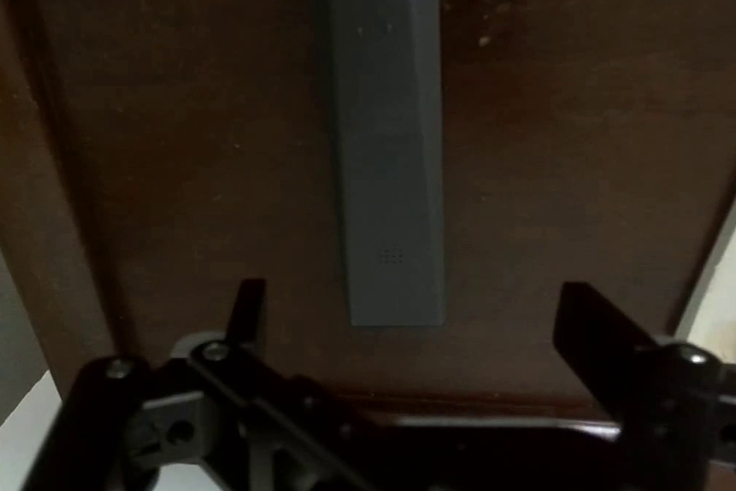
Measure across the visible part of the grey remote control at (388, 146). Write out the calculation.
True size: about 4.0 cm
Opposite edges: (337, 148), (441, 145)
Apparent size = sqrt((441 - 337)^2 + (148 - 145)^2) = 104 px
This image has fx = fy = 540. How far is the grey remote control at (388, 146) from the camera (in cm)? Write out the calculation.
Distance from the camera = focal length * true size / apparent size = 540 * 4.0 / 104 = 20.8 cm
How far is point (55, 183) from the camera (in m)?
0.26
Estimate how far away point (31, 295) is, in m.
0.27
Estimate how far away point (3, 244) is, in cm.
25.7
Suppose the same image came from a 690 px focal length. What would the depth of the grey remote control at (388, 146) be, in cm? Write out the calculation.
Distance from the camera = focal length * true size / apparent size = 690 * 4.0 / 104 = 26.5 cm
